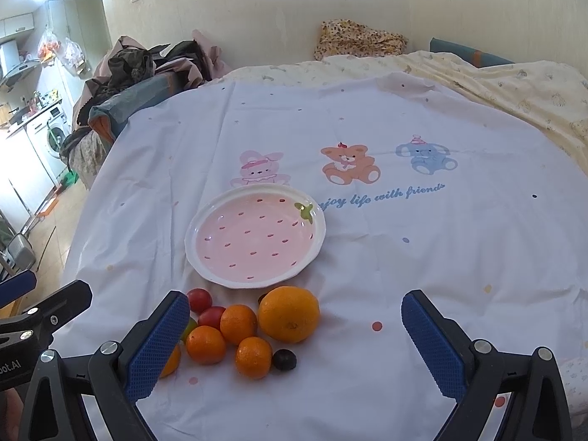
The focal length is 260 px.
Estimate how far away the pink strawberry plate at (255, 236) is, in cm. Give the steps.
Real size: about 19.6 cm
Opposite edges: (185, 238), (325, 233)
Apparent size = sqrt((325 - 185)^2 + (238 - 233)^2) = 140 px
Distance from the camera = focal length * real size / apparent size = 260 * 19.6 / 140 = 36.4 cm
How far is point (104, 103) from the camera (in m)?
0.450
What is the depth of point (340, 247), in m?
0.333
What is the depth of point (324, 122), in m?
0.600
